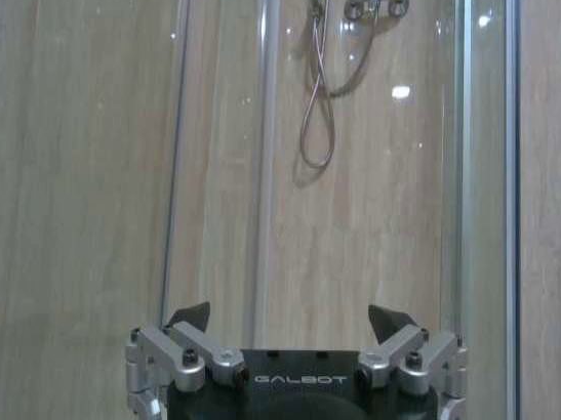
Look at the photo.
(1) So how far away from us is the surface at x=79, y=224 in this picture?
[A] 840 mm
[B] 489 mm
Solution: B
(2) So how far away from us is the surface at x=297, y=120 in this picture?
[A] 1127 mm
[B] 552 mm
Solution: A
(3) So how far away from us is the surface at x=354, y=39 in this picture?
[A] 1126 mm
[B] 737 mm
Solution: A
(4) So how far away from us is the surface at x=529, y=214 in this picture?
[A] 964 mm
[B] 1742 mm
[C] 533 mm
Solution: A
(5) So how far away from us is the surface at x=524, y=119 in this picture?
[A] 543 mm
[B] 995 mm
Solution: B
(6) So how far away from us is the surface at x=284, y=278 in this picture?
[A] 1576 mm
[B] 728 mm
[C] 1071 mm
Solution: C
